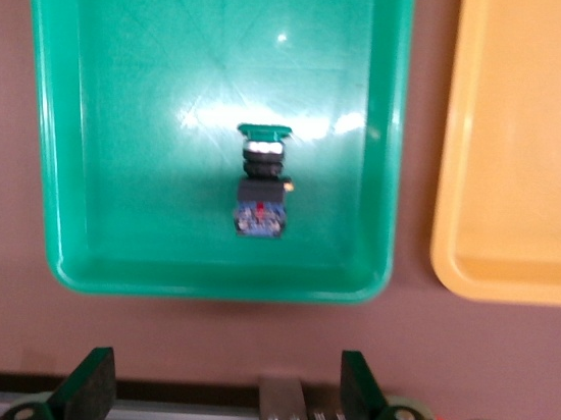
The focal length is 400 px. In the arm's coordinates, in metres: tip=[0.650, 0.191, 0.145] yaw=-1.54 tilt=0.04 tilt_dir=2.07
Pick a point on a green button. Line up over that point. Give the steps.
Green button: at (260, 181)
Where the gripper would land: (247, 272)
Gap right in the image ≈ 0.011 m
Gap up in the image ≈ 0.070 m
Image right, in the arm's axes = (cos(yaw), sin(yaw)) = (cos(-1.54), sin(-1.54)) = (0.031, -1.000)
Image up, in the arm's axes = (-sin(yaw), cos(yaw)) = (1.000, 0.031)
Move = gap right × image right + gap up × image up = 0.011 × (0.031, -1.000) + 0.070 × (1.000, 0.031) = (0.070, -0.009) m
Target = tip + move = (0.650, 0.191) + (0.070, -0.009) = (0.720, 0.182) m
Length of the move = √(0.070² + (-0.009)²) = 0.071 m
Lined up to begin with (within 0.02 m)? 0.071 ≥ 0.02, so no
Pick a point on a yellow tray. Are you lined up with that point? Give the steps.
Yellow tray: at (520, 175)
Where the gripper would land: (247, 272)
Gap right in the image ≈ 0.205 m
Gap up in the image ≈ 0.071 m
Image right, in the arm's axes = (cos(yaw), sin(yaw)) = (cos(-1.54), sin(-1.54)) = (0.031, -1.000)
Image up, in the arm's axes = (-sin(yaw), cos(yaw)) = (1.000, 0.031)
Move = gap right × image right + gap up × image up = 0.205 × (0.031, -1.000) + 0.071 × (1.000, 0.031) = (0.077, -0.203) m
Target = tip + move = (0.650, 0.191) + (0.077, -0.203) = (0.727, -0.012) m
Length of the move = √(0.077² + (-0.203)²) = 0.217 m
Lined up (within 0.02 m)? 0.217 ≥ 0.02, so no
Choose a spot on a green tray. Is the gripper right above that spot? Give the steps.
Green tray: at (133, 124)
Where the gripper would land: (247, 272)
Gap right in the image ≈ -0.085 m
Gap up in the image ≈ 0.113 m
Image right, in the arm's axes = (cos(yaw), sin(yaw)) = (cos(-1.54), sin(-1.54)) = (0.031, -1.000)
Image up, in the arm's axes = (-sin(yaw), cos(yaw)) = (1.000, 0.031)
Move = gap right × image right + gap up × image up = -0.085 × (0.031, -1.000) + 0.113 × (1.000, 0.031) = (0.110, 0.089) m
Target = tip + move = (0.650, 0.191) + (0.110, 0.089) = (0.760, 0.280) m
Length of the move = √(0.110² + 0.089²) = 0.141 m
Lined up (within 0.02 m)? 0.141 ≥ 0.02, so no
